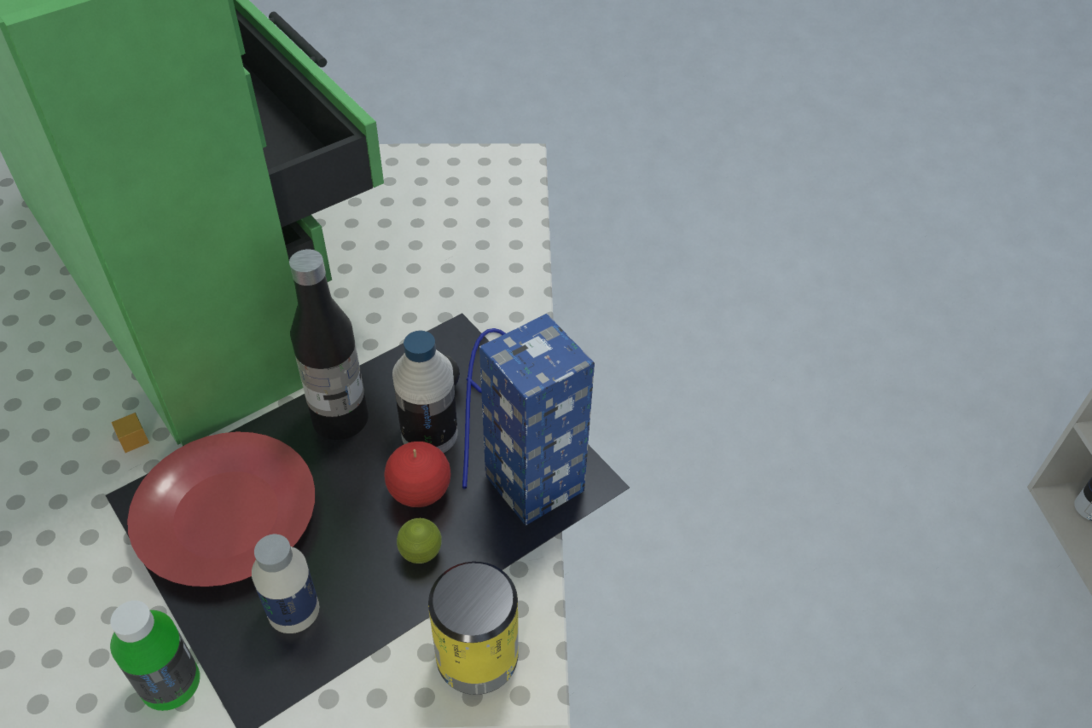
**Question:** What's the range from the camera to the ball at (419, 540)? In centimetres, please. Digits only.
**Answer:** 95.9

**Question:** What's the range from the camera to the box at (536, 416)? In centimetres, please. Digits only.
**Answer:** 89.5

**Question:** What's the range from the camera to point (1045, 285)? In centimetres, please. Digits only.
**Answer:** 243.5

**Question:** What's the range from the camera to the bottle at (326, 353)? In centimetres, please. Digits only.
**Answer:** 98.2

